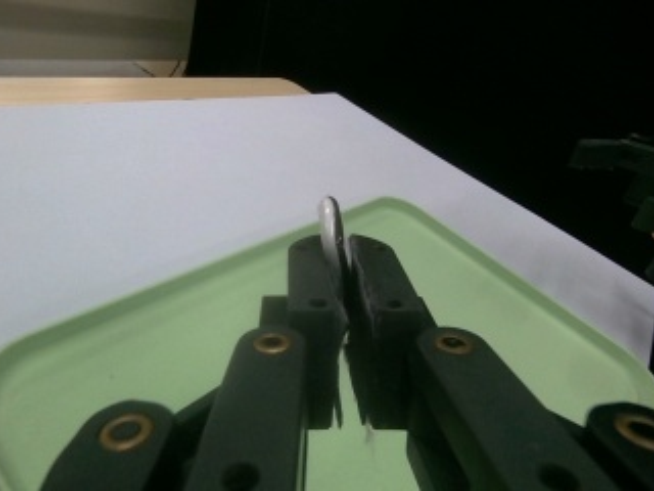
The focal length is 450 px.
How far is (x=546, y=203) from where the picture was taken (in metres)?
1.061

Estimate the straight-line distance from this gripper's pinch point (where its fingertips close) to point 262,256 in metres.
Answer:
0.197

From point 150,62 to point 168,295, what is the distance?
5.835ft

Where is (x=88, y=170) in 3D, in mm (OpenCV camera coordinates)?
(-175, -55, 313)

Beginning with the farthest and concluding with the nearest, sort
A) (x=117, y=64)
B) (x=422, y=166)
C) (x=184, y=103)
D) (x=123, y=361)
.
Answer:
(x=117, y=64), (x=422, y=166), (x=184, y=103), (x=123, y=361)

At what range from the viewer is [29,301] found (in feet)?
0.699

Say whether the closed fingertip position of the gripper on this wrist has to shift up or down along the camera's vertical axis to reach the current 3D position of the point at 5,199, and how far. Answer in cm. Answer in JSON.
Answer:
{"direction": "up", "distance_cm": 3.6}

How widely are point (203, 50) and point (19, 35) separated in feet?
1.777

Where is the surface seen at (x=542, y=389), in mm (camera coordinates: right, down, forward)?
(146, 98, 312)

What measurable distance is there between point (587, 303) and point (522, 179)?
2.323 feet

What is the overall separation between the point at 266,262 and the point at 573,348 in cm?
25.7

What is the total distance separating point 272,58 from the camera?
1482mm

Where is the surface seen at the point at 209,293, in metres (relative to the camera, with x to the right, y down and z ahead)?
(-0.071, 0.029, 0.262)

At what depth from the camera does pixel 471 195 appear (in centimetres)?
55.8

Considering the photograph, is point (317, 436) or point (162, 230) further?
point (162, 230)

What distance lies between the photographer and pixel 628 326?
43.8 cm

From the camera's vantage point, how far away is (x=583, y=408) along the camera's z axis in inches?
12.38

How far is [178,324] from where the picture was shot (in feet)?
0.773

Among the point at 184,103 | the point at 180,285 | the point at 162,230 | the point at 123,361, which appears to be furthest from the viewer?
the point at 184,103

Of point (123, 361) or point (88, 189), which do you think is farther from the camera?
point (88, 189)

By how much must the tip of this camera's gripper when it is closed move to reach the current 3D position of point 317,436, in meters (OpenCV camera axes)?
(-0.006, 0.086, 0.104)

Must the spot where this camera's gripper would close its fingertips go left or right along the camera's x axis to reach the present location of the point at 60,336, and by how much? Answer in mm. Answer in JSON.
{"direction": "left", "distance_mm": 126}

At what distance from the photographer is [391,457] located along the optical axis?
0.225 m

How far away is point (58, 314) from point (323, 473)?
15.3 centimetres

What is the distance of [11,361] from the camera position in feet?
0.592

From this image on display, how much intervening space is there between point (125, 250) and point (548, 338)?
326mm

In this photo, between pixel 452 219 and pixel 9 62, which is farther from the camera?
pixel 9 62
